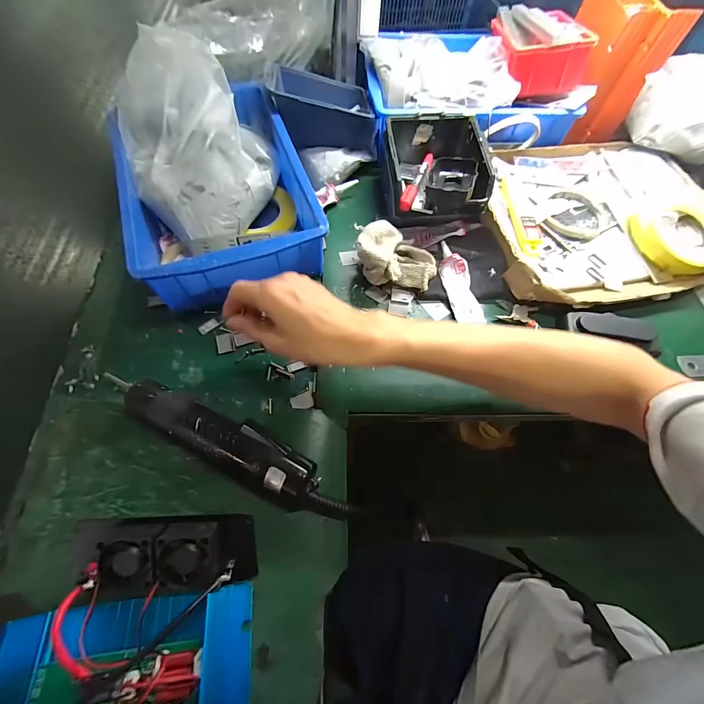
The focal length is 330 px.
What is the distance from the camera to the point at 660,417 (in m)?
0.22

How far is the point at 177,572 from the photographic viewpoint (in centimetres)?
24.9

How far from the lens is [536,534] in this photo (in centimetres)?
100.9

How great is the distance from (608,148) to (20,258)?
32.90 inches

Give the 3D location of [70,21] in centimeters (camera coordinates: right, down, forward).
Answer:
(-54.2, -63.6, 63.4)

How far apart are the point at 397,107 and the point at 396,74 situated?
3.9 centimetres

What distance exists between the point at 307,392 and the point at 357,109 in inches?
16.48

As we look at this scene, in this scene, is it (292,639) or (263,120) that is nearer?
(292,639)

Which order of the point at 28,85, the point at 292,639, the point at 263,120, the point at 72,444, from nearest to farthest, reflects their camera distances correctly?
the point at 292,639 < the point at 72,444 < the point at 263,120 < the point at 28,85

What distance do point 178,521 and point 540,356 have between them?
0.32m

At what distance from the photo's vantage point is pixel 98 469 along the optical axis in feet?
1.03

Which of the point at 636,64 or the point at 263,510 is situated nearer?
the point at 263,510

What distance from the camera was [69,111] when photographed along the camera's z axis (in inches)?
44.55

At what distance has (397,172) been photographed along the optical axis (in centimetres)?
38.1

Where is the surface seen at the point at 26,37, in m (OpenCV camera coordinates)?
(-0.961, -0.929, 0.972)

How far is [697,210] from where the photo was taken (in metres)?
0.43

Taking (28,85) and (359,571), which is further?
(28,85)

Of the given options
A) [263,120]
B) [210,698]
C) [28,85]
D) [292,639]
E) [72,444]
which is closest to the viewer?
[210,698]

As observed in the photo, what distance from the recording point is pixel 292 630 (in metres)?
0.28

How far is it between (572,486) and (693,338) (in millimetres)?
736

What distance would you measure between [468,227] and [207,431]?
1.311 ft

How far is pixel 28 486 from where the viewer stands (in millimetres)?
305

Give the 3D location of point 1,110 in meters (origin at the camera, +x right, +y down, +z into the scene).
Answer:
(-1.011, -0.697, 0.950)
